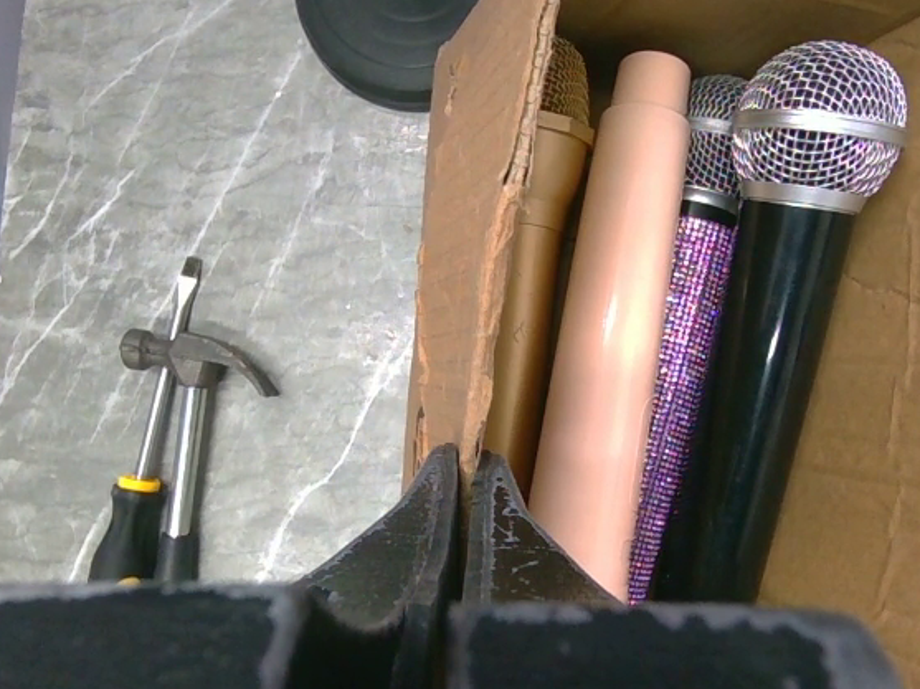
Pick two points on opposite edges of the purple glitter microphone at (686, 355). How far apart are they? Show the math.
True size ~ 16.1 cm
Edges: (665, 528), (723, 74)
Size in pixels = sqrt((723 - 665)**2 + (528 - 74)**2) = 458 px
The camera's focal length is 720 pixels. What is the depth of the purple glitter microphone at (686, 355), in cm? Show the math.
Depth = focal length * true size / size in pixels = 720 * 16.1 / 458 = 25.3 cm
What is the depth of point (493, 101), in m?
0.15
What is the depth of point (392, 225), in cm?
31.3
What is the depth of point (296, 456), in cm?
31.5
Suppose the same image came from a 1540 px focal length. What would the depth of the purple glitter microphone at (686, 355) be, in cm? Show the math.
Depth = focal length * true size / size in pixels = 1540 * 16.1 / 458 = 54.1 cm
